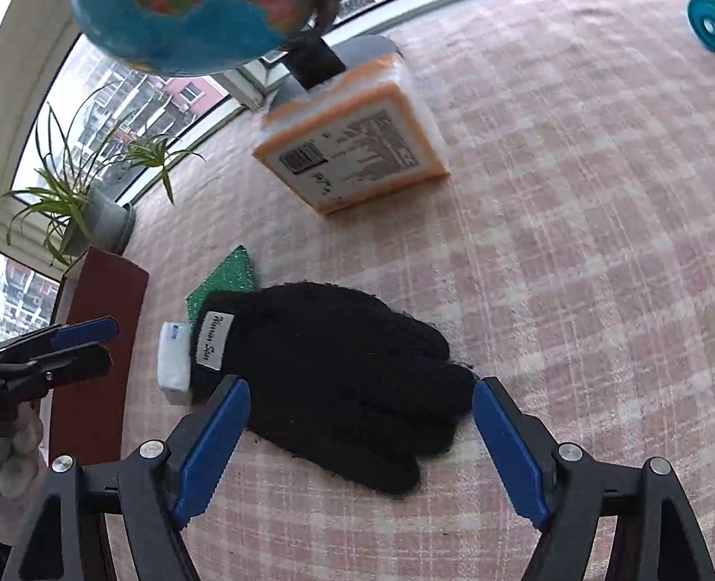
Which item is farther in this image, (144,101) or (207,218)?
(144,101)

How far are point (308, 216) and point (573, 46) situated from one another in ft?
0.959

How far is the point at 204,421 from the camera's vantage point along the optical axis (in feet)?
0.269

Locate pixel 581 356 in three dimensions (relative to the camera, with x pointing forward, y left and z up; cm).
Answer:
(14.5, -11.3, -3.3)

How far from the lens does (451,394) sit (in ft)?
0.528

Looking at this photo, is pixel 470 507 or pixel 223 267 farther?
pixel 223 267

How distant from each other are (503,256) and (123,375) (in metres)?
0.450

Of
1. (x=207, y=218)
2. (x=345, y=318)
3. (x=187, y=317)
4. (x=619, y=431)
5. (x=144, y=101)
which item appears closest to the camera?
(x=619, y=431)

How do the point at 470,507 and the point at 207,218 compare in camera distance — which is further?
the point at 207,218

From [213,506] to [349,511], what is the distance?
13.7cm

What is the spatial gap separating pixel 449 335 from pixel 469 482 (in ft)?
0.271

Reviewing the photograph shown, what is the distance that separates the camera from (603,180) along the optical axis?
0.164m

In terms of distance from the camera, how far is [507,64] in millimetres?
233

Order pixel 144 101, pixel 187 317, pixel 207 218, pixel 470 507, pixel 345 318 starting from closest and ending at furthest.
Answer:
1. pixel 470 507
2. pixel 345 318
3. pixel 187 317
4. pixel 207 218
5. pixel 144 101

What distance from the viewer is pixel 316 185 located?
225 mm

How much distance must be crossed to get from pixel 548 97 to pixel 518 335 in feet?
0.607

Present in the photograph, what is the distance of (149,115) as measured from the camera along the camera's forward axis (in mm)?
455

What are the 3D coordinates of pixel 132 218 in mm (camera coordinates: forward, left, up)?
(550, 434, 138)

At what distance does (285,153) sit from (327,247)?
83mm

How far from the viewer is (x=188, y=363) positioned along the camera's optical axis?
231mm

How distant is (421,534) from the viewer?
15.1 centimetres

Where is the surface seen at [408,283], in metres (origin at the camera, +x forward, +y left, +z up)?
(0.212, -0.032, 0.004)

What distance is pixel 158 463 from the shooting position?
6.3 cm
